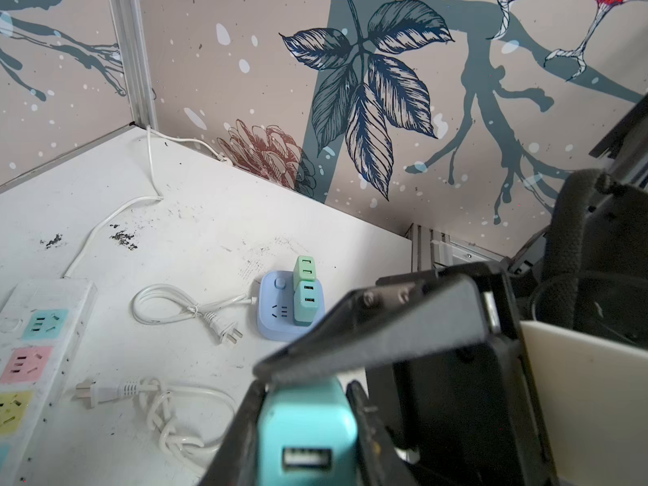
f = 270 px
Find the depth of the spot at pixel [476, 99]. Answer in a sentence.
Seen from the camera, the spot at pixel [476, 99] lies at a depth of 478 millimetres.
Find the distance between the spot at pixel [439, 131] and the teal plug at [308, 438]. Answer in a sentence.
Taking depth into account, the spot at pixel [439, 131] and the teal plug at [308, 438] are 558 millimetres apart.
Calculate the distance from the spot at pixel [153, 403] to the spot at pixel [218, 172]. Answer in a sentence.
The distance from the spot at pixel [153, 403] to the spot at pixel [218, 172] is 443 millimetres.
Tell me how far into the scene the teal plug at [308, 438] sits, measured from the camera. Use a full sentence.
The distance between the camera and the teal plug at [308, 438] comes out to 69 millimetres.
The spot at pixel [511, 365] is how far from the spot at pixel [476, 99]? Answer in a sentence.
Between the spot at pixel [476, 99] and the spot at pixel [511, 365], the distance is 498 millimetres.
